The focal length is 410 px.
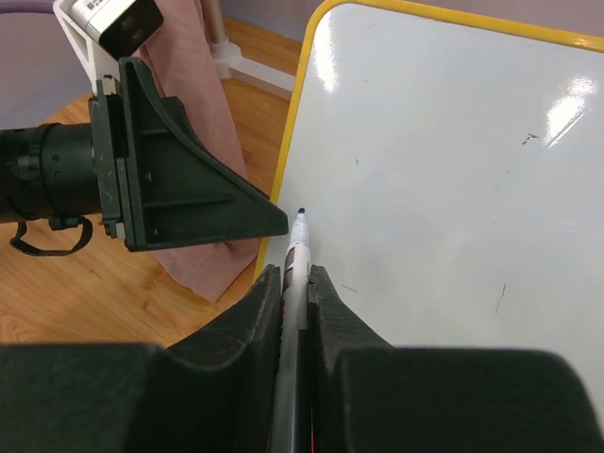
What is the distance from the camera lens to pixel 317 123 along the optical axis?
0.249 meters

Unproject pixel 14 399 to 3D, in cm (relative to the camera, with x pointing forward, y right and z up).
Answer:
(3.2, -2.2, -1.3)

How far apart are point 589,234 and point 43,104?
67.0cm

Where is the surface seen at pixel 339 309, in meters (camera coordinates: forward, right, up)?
(0.101, 0.009, -0.021)

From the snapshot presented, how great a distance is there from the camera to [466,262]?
23.0 centimetres

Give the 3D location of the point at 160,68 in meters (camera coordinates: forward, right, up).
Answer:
(0.291, -0.101, 0.113)

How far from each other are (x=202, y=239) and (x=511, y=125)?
0.579 feet

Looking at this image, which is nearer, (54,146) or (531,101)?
(531,101)

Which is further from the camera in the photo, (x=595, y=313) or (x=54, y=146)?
(x=54, y=146)

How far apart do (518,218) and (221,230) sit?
0.537 feet

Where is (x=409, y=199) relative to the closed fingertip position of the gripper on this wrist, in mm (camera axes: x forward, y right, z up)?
(87, 65, 34)

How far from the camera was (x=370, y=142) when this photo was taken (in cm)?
23.7

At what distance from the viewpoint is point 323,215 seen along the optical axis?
26.3 centimetres

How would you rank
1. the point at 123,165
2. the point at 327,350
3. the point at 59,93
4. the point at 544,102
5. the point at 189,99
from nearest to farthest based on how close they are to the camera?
the point at 327,350 → the point at 544,102 → the point at 123,165 → the point at 189,99 → the point at 59,93

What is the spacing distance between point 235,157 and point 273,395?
0.907ft

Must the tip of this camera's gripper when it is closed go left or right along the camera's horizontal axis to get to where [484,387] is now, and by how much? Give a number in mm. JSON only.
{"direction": "right", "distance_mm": 16}

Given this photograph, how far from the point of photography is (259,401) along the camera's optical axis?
0.274ft

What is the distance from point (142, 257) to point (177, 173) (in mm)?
228

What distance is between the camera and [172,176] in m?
0.228

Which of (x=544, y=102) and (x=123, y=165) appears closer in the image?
(x=544, y=102)

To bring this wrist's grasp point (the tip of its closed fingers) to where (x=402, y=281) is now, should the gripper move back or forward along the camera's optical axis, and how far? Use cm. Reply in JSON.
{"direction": "forward", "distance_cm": 10.1}

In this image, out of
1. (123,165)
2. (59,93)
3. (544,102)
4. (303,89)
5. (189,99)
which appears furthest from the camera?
(59,93)

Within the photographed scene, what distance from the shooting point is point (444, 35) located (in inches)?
8.19

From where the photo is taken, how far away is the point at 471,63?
206mm

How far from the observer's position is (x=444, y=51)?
0.687 feet

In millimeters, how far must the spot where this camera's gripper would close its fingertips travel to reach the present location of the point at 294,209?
125

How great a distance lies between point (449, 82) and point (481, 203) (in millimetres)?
67
